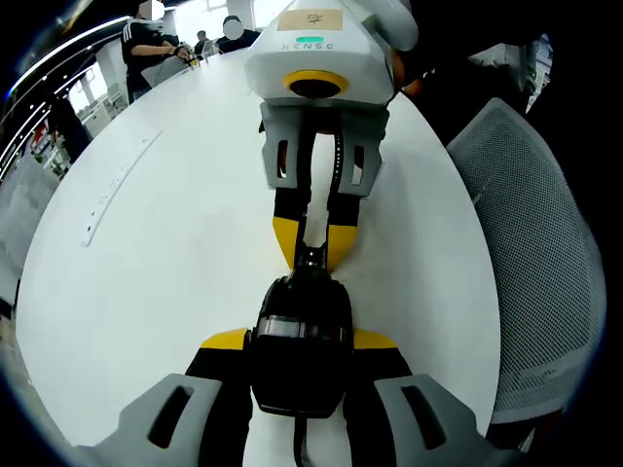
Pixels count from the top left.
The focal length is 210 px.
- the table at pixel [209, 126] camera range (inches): 12.4
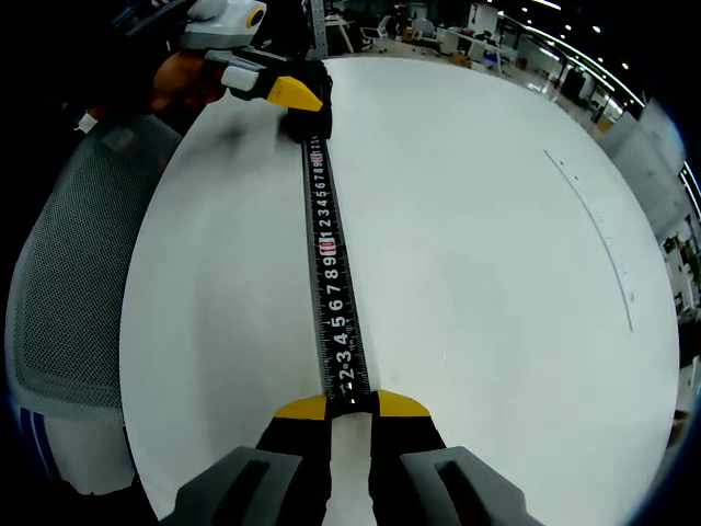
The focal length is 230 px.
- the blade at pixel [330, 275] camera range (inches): 5.2
